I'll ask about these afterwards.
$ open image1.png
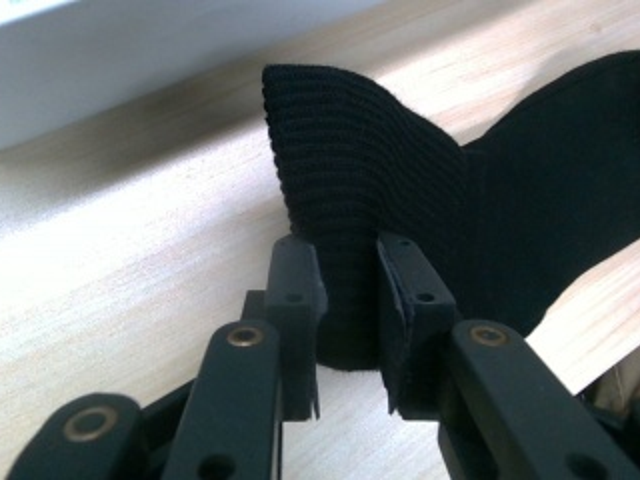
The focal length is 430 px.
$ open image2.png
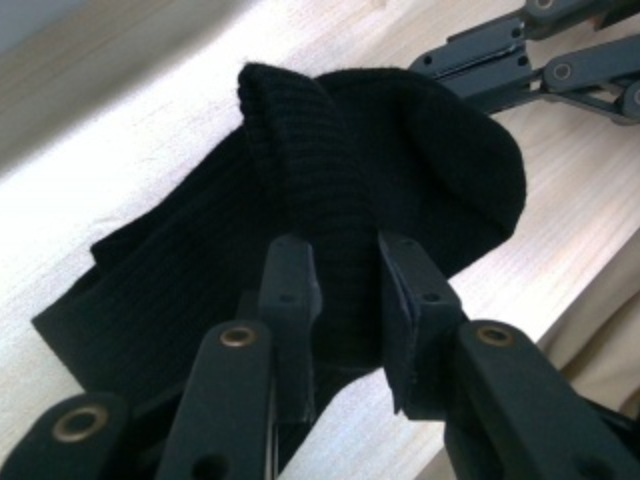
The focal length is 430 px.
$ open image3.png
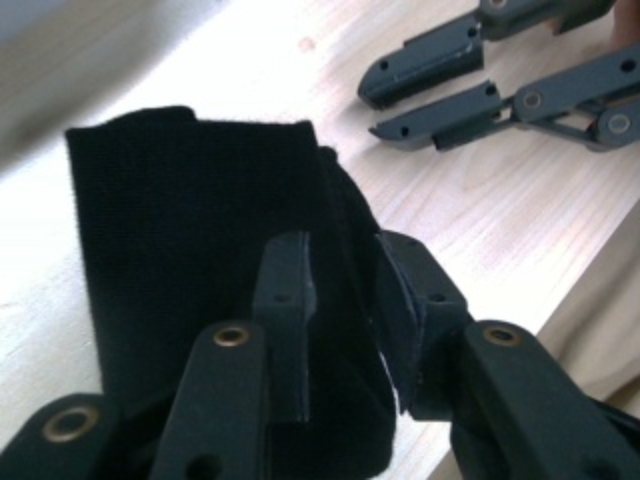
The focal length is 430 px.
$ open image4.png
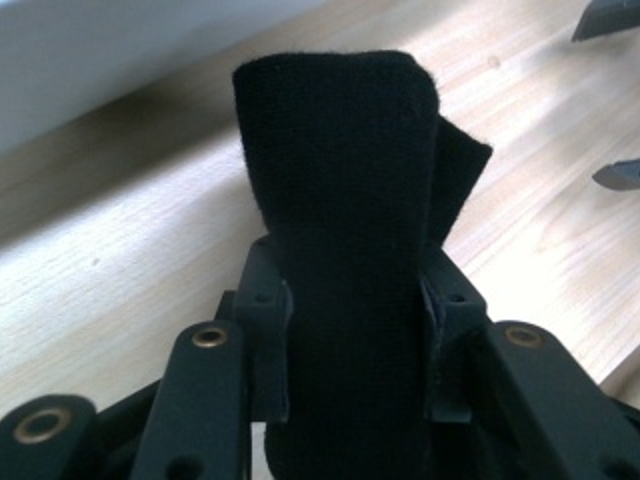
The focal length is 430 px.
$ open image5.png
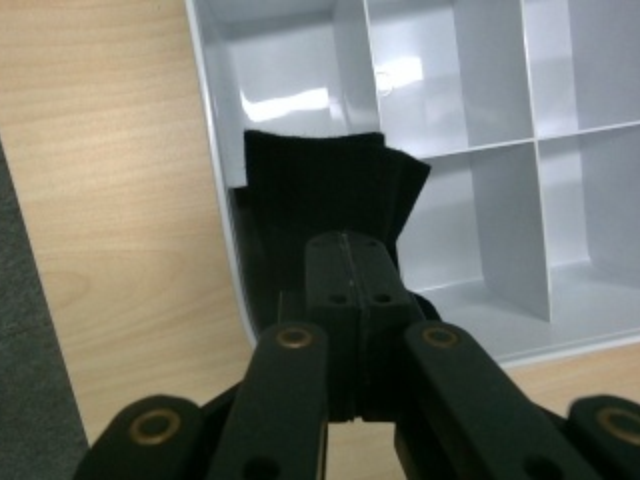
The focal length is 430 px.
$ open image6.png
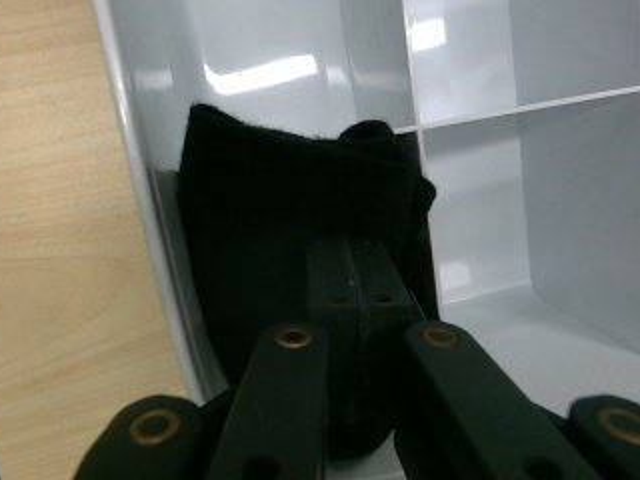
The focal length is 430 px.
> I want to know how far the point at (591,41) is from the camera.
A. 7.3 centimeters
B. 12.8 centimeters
B
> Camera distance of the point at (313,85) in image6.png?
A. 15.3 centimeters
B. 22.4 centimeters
A
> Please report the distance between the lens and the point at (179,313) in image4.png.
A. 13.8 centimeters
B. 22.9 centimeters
A
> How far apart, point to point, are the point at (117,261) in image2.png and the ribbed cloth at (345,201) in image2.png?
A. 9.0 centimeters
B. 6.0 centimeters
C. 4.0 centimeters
B
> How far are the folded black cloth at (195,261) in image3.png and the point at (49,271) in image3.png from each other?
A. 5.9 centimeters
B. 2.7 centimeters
A
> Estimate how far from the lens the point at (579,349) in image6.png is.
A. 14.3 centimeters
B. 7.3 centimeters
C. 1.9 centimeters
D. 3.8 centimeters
A
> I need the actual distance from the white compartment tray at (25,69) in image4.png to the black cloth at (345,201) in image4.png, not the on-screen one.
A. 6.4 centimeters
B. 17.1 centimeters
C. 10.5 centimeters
A
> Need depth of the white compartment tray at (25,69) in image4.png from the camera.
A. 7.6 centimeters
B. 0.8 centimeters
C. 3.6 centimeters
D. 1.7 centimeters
A
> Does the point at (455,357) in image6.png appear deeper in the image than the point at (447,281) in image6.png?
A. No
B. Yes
A
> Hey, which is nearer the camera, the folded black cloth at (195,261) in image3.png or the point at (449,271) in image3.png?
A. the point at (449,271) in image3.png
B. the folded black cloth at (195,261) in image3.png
B
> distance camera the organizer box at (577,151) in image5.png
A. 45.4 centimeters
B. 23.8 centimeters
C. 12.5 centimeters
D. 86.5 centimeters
B
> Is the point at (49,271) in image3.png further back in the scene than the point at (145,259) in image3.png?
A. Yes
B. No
A
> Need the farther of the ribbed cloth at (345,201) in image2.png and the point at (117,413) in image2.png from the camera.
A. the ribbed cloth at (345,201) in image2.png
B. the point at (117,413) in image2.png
A
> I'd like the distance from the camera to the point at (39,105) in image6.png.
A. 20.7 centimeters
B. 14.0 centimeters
B
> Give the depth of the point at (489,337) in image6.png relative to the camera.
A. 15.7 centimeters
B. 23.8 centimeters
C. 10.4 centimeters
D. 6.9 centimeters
A
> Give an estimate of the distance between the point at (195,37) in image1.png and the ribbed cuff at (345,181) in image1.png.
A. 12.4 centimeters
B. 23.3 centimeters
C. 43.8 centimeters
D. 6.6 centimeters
D
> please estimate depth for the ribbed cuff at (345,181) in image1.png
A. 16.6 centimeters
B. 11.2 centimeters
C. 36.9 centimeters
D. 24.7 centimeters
B
